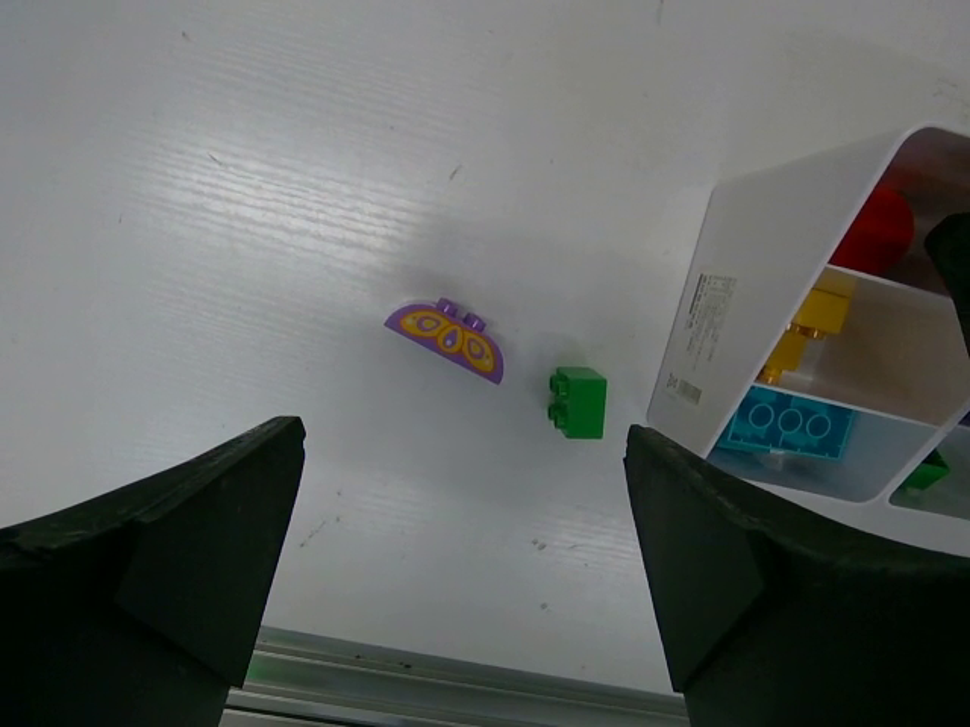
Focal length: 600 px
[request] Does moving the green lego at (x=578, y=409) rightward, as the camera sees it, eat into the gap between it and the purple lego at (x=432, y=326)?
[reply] No
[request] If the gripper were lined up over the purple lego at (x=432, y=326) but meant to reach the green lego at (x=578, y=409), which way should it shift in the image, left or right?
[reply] Right
